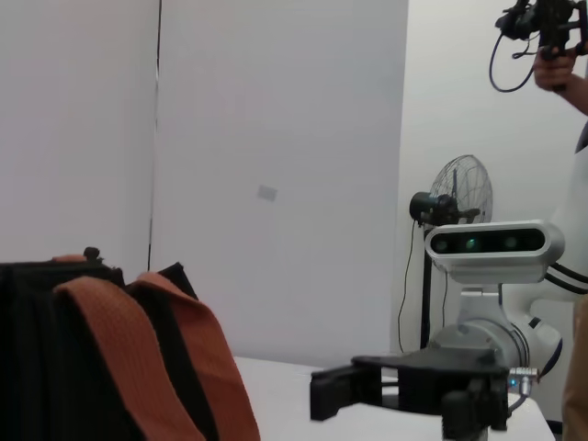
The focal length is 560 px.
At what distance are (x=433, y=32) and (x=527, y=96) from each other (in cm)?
46.1

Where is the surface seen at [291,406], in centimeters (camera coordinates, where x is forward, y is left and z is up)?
(68.1, -0.5, -22.3)

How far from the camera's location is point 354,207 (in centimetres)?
82.8

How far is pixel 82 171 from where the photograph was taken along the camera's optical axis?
0.713 m

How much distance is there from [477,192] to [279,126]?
5.469 feet

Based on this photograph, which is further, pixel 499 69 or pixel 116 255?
pixel 499 69

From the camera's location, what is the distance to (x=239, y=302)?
874 millimetres

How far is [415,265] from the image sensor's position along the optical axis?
2.399 metres

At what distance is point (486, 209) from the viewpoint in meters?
2.301

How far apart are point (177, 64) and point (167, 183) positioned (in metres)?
0.184

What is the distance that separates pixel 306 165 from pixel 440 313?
173.6 cm

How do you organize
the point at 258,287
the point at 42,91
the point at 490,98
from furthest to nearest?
the point at 490,98 → the point at 258,287 → the point at 42,91

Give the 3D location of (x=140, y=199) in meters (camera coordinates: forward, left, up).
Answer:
(0.861, 0.227, 0.036)

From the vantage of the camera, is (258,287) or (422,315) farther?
(422,315)

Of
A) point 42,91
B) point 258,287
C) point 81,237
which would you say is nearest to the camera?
point 42,91

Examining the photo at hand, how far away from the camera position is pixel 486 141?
7.509 ft

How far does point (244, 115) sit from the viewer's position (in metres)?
0.853

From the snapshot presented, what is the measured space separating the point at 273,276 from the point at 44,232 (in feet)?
1.116

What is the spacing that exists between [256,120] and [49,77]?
1.006ft

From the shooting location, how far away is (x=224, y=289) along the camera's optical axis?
0.878 metres

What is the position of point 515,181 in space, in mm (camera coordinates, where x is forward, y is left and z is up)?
(2284, -923, 168)

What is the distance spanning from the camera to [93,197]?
74.0cm

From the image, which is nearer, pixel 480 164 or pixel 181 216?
pixel 181 216
